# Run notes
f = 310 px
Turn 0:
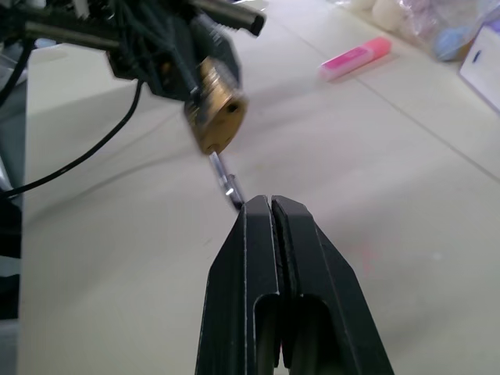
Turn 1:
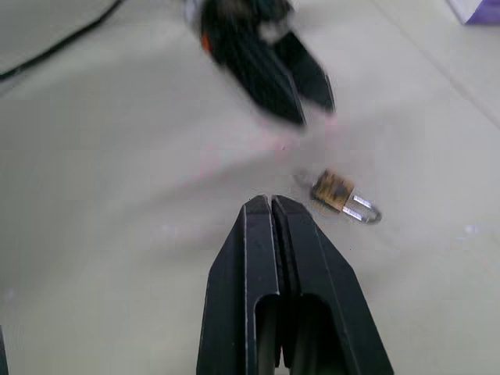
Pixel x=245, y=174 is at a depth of 8.5 inches.
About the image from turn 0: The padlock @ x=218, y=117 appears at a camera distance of 4.3 inches.
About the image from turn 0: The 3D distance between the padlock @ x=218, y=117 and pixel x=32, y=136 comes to 13.3 inches.
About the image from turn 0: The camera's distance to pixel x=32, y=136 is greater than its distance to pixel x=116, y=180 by 2.3 inches.
